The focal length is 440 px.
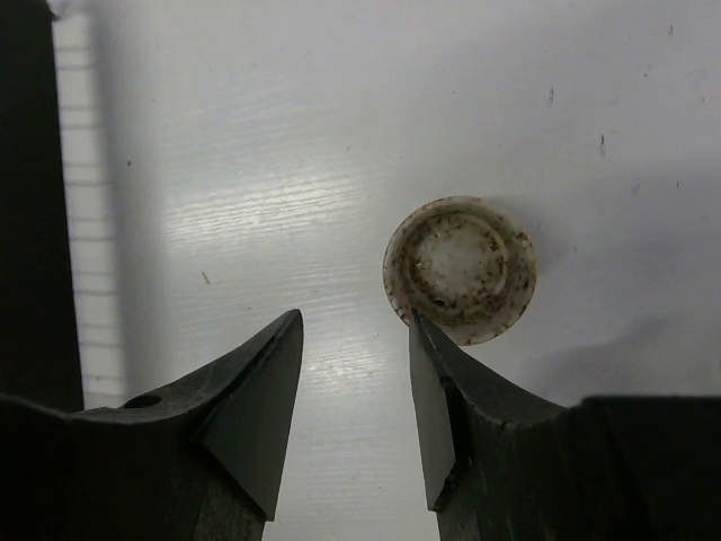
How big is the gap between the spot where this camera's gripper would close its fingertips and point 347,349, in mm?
121

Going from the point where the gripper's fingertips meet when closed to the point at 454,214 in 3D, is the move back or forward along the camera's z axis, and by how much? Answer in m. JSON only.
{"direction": "forward", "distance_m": 0.088}

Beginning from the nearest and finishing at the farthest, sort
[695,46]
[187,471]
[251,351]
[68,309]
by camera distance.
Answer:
[187,471], [251,351], [695,46], [68,309]

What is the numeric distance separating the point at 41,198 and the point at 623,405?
297mm

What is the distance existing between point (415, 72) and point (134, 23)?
17.2cm

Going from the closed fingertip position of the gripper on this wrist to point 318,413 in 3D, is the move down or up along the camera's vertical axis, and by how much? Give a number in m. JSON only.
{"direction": "down", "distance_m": 0.072}

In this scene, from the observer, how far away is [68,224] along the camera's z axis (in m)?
0.286

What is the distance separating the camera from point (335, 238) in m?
0.259

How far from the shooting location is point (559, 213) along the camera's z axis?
237 millimetres

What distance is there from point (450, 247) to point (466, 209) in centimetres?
3.0

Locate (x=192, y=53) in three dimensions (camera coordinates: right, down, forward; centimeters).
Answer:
(-10.5, -12.6, 25.8)

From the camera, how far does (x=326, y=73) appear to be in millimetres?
247

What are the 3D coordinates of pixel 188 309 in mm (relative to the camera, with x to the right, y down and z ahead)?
(-115, 26, 280)

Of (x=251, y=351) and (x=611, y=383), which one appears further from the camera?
(x=611, y=383)

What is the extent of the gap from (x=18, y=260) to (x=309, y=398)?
17.6 centimetres

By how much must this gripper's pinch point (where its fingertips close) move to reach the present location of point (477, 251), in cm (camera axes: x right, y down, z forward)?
(6.4, -2.7, 9.1)

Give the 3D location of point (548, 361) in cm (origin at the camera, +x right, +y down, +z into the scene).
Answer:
(10.0, 5.2, 24.8)

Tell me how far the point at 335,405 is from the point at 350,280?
79 millimetres

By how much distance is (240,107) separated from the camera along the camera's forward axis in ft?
0.846

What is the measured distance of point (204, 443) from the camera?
66 millimetres

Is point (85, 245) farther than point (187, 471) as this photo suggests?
Yes

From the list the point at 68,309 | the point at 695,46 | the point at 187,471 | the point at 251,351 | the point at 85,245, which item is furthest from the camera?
the point at 85,245

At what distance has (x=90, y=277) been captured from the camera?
0.289 meters

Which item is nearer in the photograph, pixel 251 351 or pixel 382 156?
pixel 251 351

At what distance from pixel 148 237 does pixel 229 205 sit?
5.9 cm

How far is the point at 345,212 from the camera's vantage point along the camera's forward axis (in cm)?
25.6

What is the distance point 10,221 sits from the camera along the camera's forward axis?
0.227 meters
